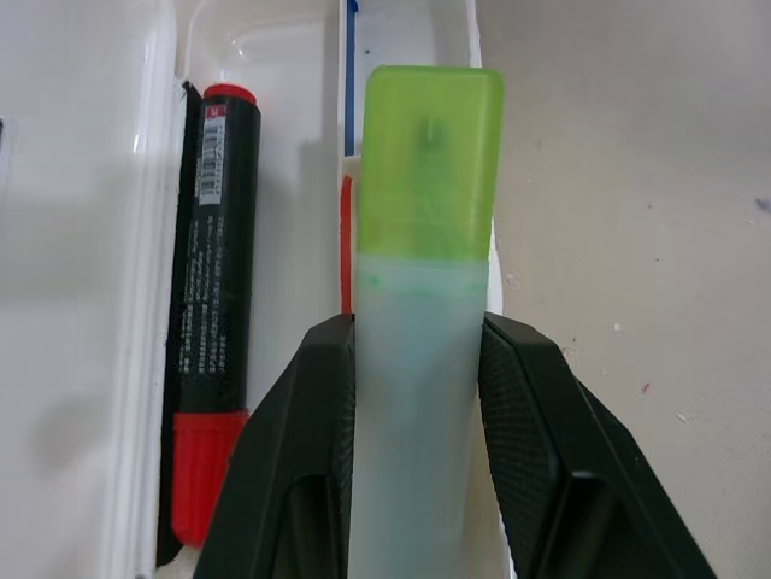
Prompt: 4.3 cm: is the lid at (431, 120) wider than that?
Response: nope

Prompt: What distance separates the lid at (431, 120) from the camera? Report lengths in centimeters. Digits only.
Response: 9.2

